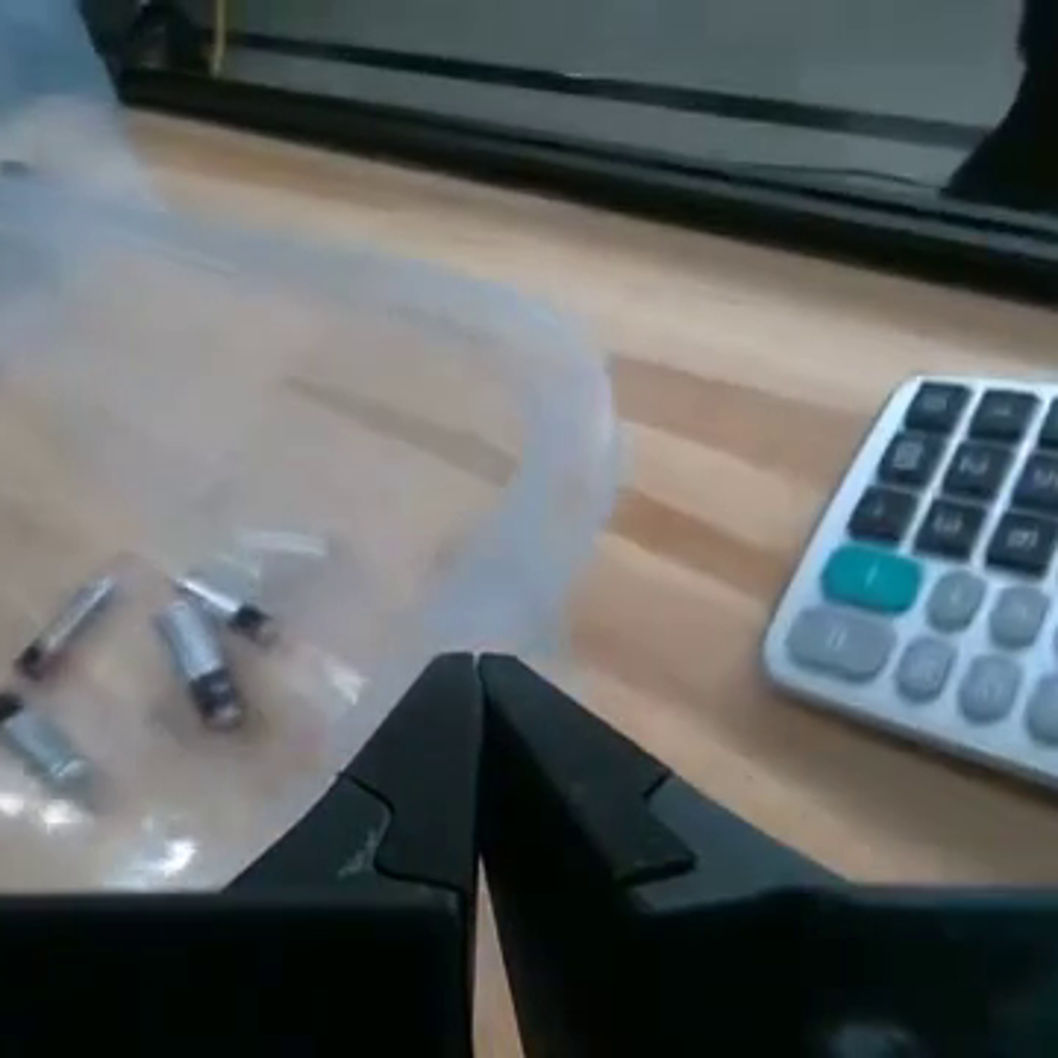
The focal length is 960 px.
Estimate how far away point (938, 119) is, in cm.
170.7
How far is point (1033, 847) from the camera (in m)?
0.218
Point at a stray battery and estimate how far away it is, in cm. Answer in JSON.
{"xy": [39, 656], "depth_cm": 34.1}
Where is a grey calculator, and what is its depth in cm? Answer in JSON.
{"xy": [1044, 612], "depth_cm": 22.8}
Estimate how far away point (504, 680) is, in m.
0.097
